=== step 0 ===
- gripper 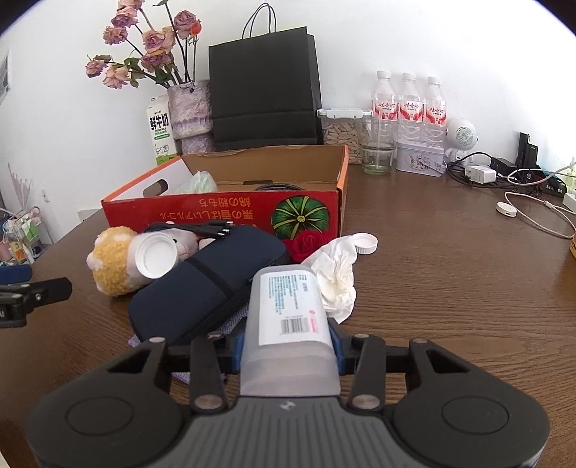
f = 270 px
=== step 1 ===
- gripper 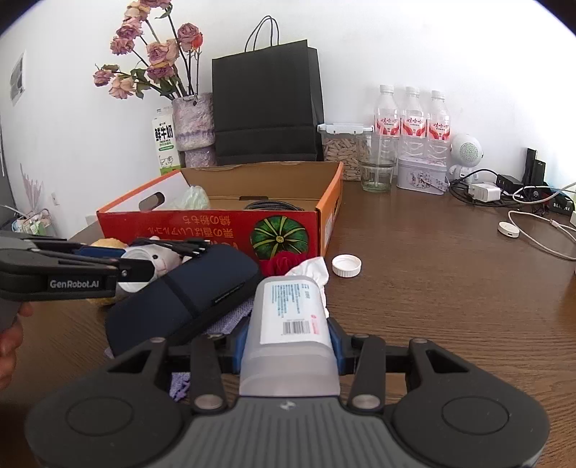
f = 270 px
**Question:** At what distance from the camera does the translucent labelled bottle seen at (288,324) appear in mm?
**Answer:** 102mm.

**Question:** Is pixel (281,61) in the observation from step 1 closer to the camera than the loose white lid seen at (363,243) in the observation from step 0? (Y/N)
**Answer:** N.

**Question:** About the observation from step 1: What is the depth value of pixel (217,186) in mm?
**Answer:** 505mm.

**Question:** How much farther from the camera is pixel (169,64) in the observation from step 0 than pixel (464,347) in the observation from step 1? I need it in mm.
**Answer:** 296mm.

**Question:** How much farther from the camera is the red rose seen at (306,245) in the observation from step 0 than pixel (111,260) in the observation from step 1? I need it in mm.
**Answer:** 124mm.

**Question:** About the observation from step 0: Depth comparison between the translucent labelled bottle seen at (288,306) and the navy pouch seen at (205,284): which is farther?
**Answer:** The navy pouch.

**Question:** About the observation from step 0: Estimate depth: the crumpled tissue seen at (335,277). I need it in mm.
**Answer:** 208mm.

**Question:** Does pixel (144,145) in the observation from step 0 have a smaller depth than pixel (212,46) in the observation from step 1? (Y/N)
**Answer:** N.

